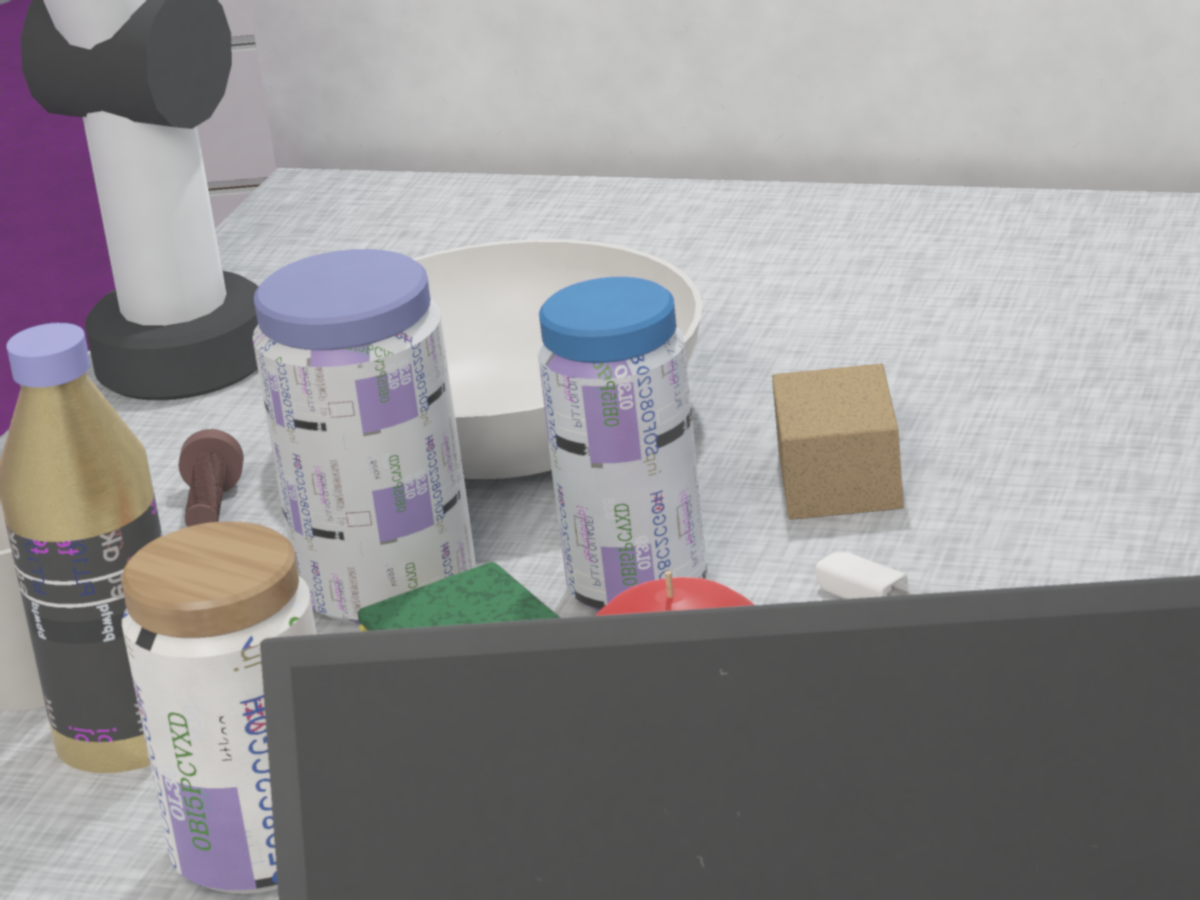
Which is the more distant of the bottle at (x=76, y=544) and the spot at (x=497, y=87)? The spot at (x=497, y=87) is further.
Estimate the distance that separates the bottle at (x=76, y=544) and the jar at (x=620, y=437). Best guess: 0.23 m.
Can you measure the spot at (x=245, y=376) to the spot at (x=497, y=87)? Somewhere around 0.30 m.
What's the depth of the spot at (x=245, y=376) in this frame? 1.55 m.
I need the actual distance from the spot at (x=519, y=346) to the spot at (x=970, y=485), not the on-screen one. Roughly 0.26 m.
Please identify which of the spot at (x=223, y=587) and the spot at (x=970, y=485) is nearest the camera. The spot at (x=223, y=587) is in front.
